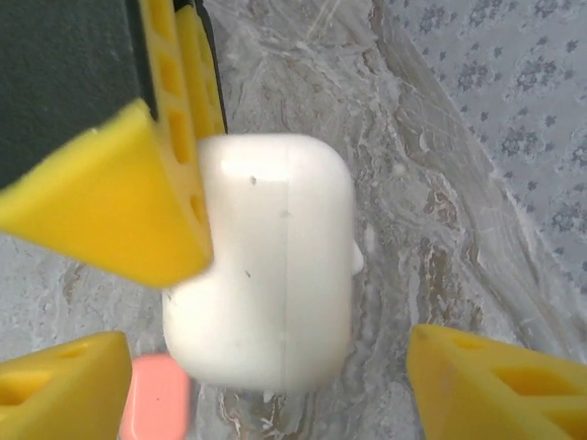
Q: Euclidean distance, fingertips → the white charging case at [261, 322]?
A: I'd put it at 1.3 cm.
